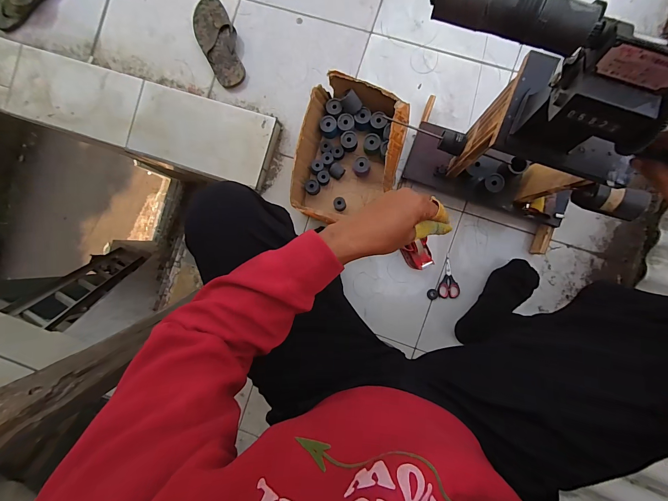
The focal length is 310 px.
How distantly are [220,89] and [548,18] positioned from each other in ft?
2.812

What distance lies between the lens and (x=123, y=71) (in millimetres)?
922

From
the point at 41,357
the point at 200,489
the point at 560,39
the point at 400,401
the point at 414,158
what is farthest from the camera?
the point at 41,357

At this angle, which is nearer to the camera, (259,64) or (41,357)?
(259,64)

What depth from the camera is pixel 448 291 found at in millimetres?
839

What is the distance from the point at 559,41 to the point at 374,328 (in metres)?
0.718

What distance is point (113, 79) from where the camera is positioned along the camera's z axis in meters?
0.871

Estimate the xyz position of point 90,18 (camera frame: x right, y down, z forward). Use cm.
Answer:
(-75.7, -72.3, 94.9)

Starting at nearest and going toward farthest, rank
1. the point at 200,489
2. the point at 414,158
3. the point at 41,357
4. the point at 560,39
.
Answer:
1. the point at 200,489
2. the point at 560,39
3. the point at 414,158
4. the point at 41,357

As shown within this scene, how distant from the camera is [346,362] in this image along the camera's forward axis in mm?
514

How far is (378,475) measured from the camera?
0.800 feet

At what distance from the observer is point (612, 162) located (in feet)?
1.456

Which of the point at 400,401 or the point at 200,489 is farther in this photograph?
the point at 400,401

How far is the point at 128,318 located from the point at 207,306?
136.8cm

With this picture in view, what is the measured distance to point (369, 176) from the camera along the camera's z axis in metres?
0.850

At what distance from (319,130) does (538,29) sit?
598 millimetres

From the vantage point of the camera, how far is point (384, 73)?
85.4 centimetres

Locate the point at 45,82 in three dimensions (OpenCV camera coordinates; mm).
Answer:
(-847, -492, 895)

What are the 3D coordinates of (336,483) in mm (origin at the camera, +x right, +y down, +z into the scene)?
(3, 199, 260)

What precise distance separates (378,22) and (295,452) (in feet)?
3.346

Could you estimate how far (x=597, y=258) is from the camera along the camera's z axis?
0.809 meters

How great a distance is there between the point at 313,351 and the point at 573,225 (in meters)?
0.774

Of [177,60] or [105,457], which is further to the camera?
[177,60]
